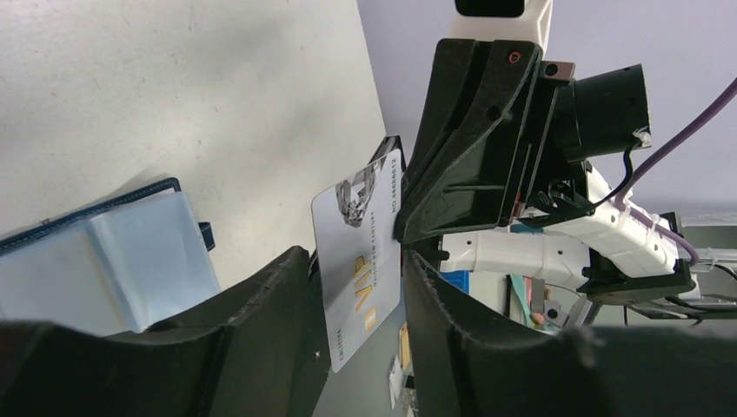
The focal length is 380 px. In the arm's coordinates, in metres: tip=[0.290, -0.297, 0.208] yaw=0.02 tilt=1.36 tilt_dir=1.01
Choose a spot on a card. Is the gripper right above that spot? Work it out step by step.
Card: pixel (356, 208)
Going straight down, the gripper lands at: (348, 255)
Error right in the image ~ -0.005 m, after correcting for the viewing angle (in raw pixels, the point is right of the landing spot)
Error up in the image ~ 0.019 m
Image right, in the arm's axes = (cos(yaw), sin(yaw)) = (cos(0.02), sin(0.02)) = (1.000, 0.020)
Image up, in the arm's axes = (-sin(yaw), cos(yaw)) = (-0.020, 1.000)
Move = error right * image right + error up * image up = -0.005 * (1.000, 0.020) + 0.019 * (-0.020, 1.000) = (-0.005, 0.019) m
Goal = tip + move = (0.290, -0.297) + (-0.005, 0.019) = (0.285, -0.278) m
Distance to move = sqrt((-0.005)**2 + 0.019**2) = 0.01965 m
Lined up (within 0.02 m)? 0.01965 < 0.02, so yes
